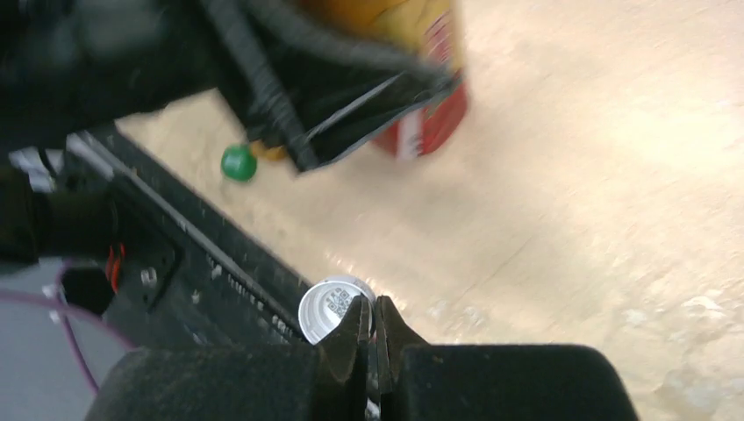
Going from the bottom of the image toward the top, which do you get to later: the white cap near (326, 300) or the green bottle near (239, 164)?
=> The green bottle
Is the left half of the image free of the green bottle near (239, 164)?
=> No
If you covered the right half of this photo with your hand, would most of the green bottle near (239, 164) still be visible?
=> Yes
